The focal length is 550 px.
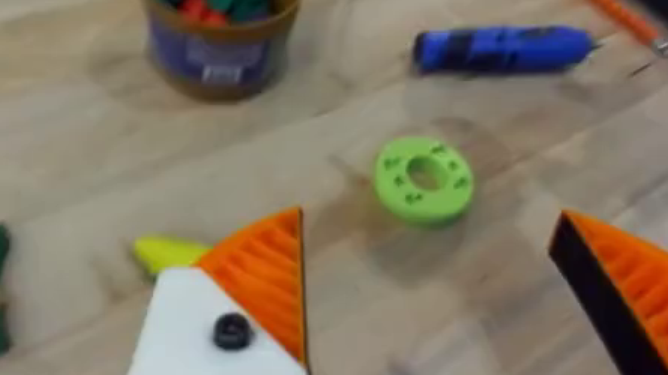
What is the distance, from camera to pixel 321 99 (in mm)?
543

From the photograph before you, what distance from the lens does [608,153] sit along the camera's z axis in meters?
0.580

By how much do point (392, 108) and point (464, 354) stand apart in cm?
25.1

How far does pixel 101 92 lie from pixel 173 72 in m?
0.070

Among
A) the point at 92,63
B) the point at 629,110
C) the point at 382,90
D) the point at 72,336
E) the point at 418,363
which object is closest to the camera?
the point at 72,336

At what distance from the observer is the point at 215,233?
1.429 ft

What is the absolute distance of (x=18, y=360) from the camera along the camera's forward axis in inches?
13.85

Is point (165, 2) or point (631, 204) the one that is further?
point (631, 204)

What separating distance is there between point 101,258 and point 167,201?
69 millimetres

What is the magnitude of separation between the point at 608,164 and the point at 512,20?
0.224 m

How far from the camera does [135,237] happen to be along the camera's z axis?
0.419 m

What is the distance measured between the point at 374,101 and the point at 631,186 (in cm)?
26.8

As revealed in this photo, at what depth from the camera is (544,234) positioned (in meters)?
0.503

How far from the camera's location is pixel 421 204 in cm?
46.9

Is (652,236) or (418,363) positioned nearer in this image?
(418,363)

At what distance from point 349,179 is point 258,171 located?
0.266 feet

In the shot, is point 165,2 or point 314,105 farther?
point 314,105

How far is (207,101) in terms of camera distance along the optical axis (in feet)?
1.681

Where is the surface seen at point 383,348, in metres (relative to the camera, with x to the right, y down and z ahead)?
(0.037, 0.121, 0.410)

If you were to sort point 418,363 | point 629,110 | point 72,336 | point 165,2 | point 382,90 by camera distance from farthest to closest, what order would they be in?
point 629,110 → point 382,90 → point 165,2 → point 418,363 → point 72,336

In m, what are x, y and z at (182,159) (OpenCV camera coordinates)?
(-0.132, -0.024, 0.469)

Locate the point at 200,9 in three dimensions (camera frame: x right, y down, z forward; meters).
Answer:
(-0.119, -0.158, 0.484)

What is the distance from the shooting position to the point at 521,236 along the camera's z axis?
496mm
